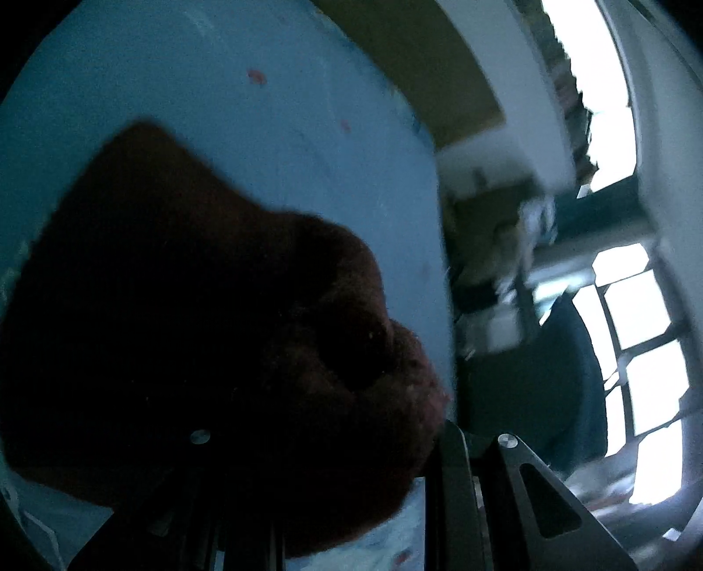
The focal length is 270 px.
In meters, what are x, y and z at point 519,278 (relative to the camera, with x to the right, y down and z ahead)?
(0.991, -0.106, 1.389)

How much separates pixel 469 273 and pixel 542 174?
0.959m

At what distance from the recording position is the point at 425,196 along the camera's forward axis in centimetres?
85.4

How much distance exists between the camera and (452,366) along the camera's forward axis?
2.202 feet

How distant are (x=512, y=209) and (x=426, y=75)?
3.178 ft

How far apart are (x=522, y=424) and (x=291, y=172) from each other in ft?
3.265

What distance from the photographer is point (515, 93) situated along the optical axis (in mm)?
1026

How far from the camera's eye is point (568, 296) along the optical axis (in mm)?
778

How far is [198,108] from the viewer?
21.1cm

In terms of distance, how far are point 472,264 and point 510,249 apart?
0.296 meters

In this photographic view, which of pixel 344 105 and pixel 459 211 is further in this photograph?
pixel 459 211

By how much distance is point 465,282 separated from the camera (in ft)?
5.719

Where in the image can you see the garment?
(198,330)

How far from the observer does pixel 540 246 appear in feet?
5.531

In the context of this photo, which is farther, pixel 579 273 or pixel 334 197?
pixel 579 273

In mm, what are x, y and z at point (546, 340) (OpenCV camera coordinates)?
(718, 165, 804)

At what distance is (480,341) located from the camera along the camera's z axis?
1736mm

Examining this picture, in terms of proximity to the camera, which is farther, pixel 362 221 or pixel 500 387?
pixel 500 387
